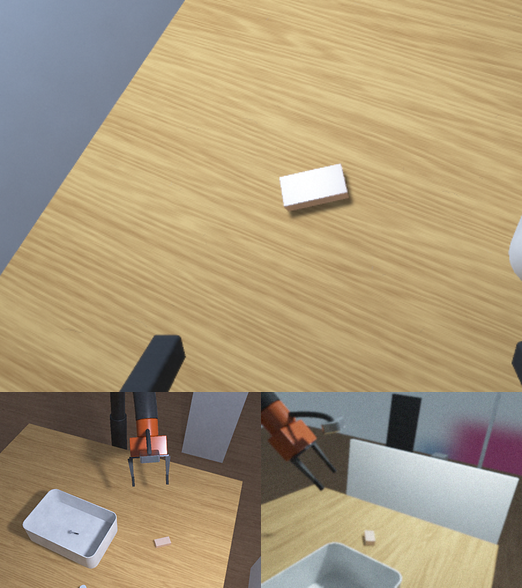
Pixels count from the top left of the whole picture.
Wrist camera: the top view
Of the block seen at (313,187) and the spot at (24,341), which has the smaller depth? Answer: The block seen at (313,187)
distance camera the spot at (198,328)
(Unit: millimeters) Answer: 337 millimeters
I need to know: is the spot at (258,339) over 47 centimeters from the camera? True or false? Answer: False
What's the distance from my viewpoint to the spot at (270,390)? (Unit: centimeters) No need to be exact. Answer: 30 centimeters
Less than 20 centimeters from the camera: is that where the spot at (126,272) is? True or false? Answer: False
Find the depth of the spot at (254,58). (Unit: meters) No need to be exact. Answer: 0.41 meters
